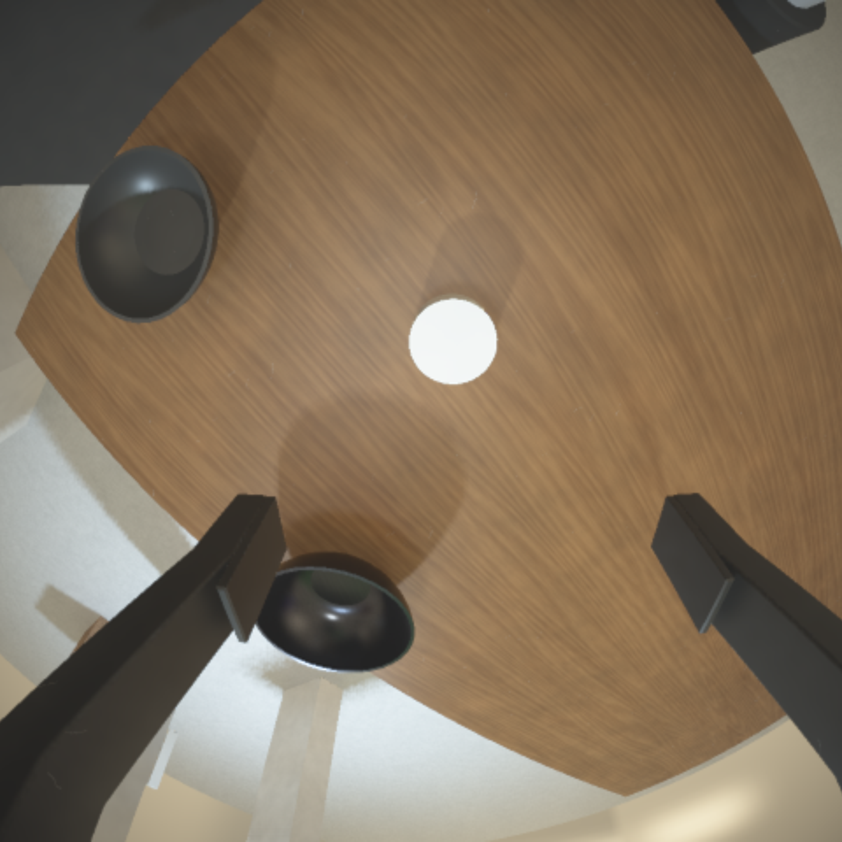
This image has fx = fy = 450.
Prompt: The bowl at x=335, y=614 — how far ahead of the fingertips along the approach axis?
Response: 7.5 in

Prompt: Okay so which is closer to the fingers, the cylinder or the bowl at x=146, y=234?
Response: The cylinder

Prompt: up or down, gripper frame, gripper line to the bowl at x=335, y=614, how far
Response: Down: 9.8 in

